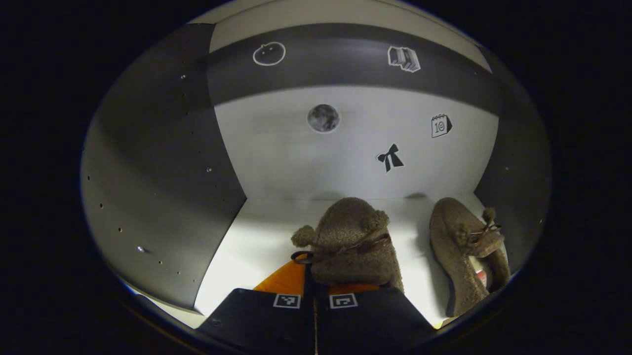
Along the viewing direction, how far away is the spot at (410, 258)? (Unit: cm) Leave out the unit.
15.8

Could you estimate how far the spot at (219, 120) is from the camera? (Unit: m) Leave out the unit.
0.189

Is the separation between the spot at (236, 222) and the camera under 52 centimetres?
Yes.

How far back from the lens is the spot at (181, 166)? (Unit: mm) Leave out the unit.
139

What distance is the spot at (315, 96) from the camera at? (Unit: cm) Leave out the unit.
16.3

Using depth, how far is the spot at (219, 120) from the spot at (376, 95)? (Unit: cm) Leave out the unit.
22.0

